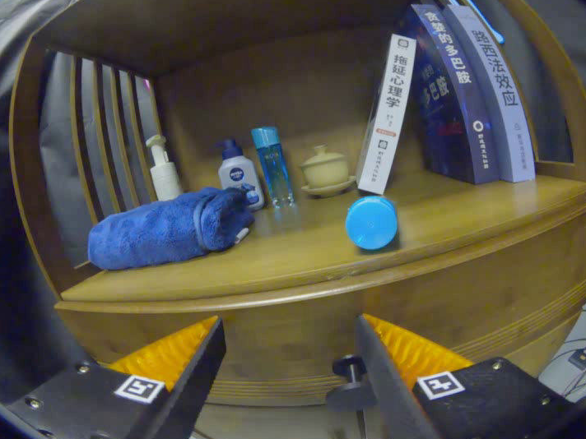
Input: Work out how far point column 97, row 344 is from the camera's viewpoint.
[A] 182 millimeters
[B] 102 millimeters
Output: [A] 182 millimeters
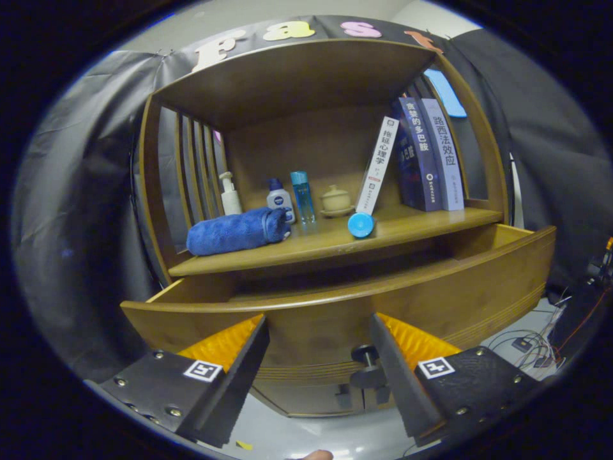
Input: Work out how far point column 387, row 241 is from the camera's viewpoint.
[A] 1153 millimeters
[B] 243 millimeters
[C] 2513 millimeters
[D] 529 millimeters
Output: [B] 243 millimeters
